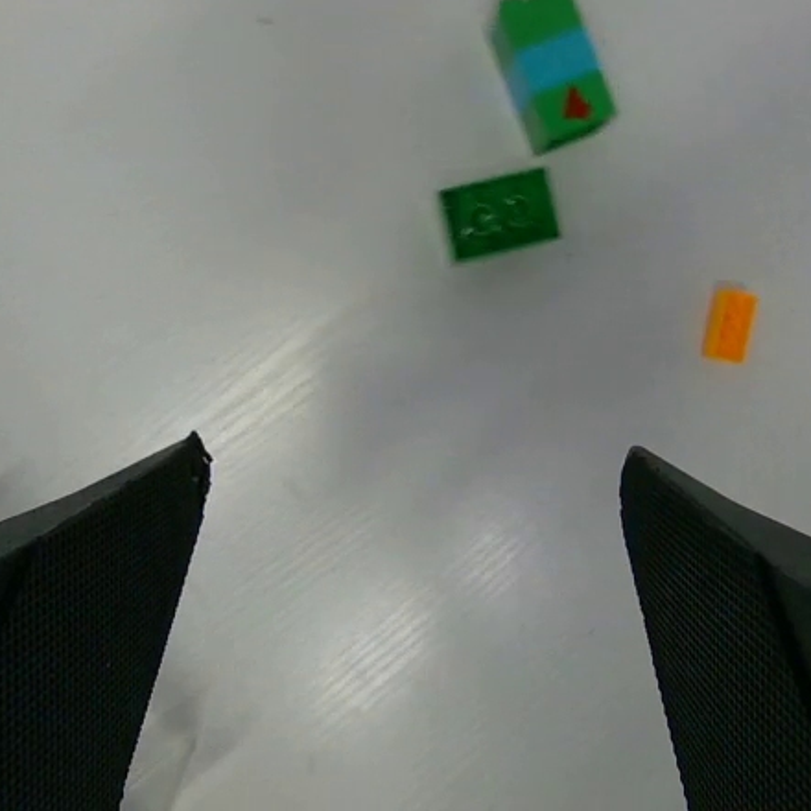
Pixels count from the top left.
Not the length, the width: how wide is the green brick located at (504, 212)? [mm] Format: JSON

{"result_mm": 30}

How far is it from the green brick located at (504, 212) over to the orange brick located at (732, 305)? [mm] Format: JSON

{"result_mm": 113}

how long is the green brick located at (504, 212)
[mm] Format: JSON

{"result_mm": 46}

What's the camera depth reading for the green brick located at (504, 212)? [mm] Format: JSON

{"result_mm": 305}

